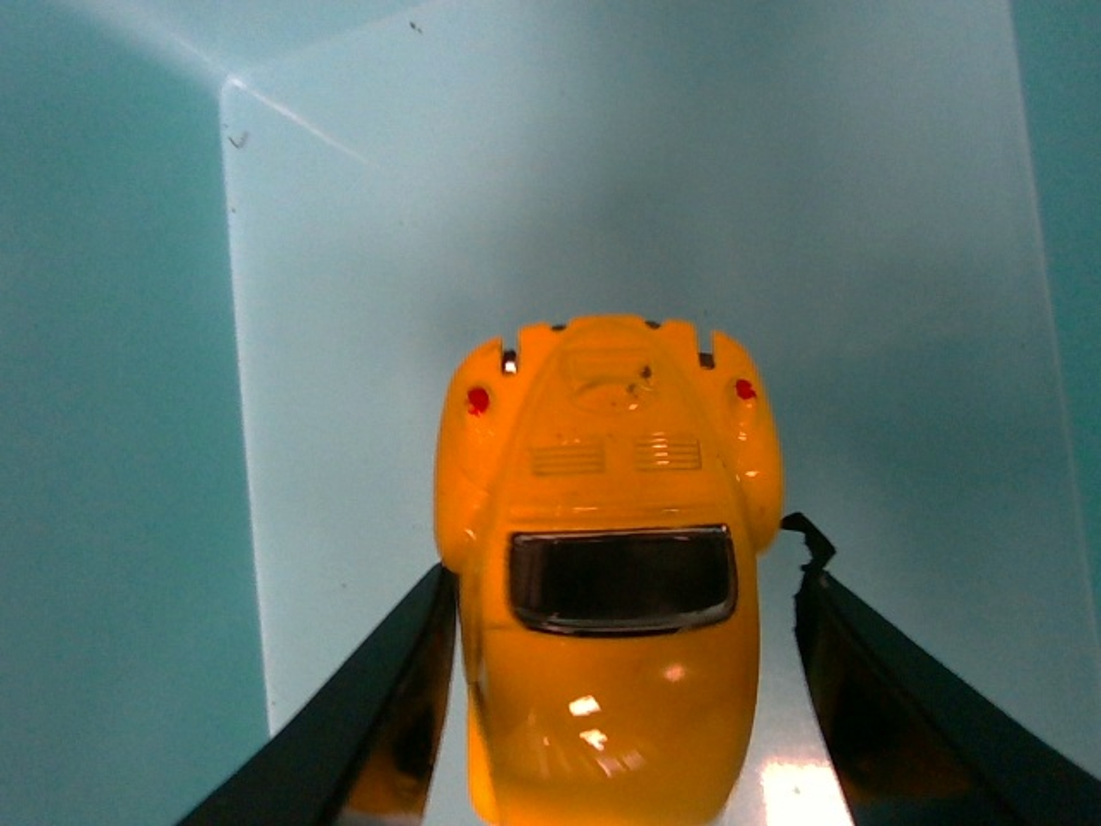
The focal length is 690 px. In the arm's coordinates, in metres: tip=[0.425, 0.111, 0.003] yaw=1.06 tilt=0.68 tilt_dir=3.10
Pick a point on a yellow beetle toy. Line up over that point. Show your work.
Yellow beetle toy: pixel (606, 568)
Where the gripper would land: (609, 567)
Gap right in the picture: about 0.005 m
Gap up in the picture: about 0.003 m
Picture right, in the arm's axes = (cos(yaw), sin(yaw)) = (cos(1.06), sin(1.06)) = (0.489, 0.872)
Picture up, in the arm's axes = (-sin(yaw), cos(yaw)) = (-0.872, 0.489)
Move = gap right * picture right + gap up * picture up = 0.005 * (0.489, 0.872) + 0.003 * (-0.872, 0.489) = (0.000, 0.006) m
New position = tip + move = (0.425, 0.111) + (0.000, 0.006) = (0.425, 0.117) m
Length of the move = sqrt(0.000^2 + 0.006^2) = 0.006 m
Lined up to begin with (within 0.02 m)? 0.006 < 0.02, so yes
